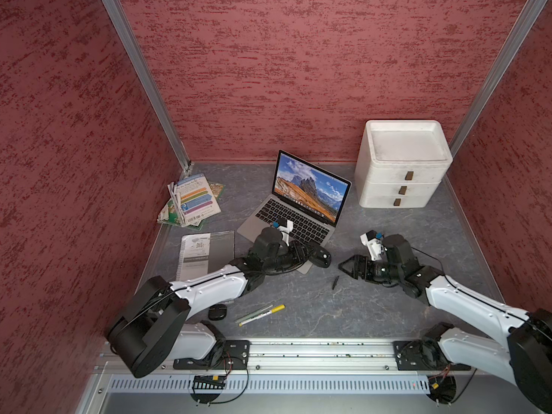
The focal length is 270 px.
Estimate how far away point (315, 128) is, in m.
1.126
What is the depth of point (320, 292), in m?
0.863
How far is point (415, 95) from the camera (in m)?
1.006
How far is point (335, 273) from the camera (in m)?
0.909
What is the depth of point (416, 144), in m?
0.967
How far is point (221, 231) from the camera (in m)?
1.003
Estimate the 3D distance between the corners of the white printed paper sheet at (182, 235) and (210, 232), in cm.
9.7
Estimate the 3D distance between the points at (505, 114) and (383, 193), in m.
0.474
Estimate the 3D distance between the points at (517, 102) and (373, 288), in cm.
74.8
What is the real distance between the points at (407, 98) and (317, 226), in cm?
59.2
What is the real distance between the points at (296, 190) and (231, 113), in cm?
39.9
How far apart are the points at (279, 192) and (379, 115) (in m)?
0.502
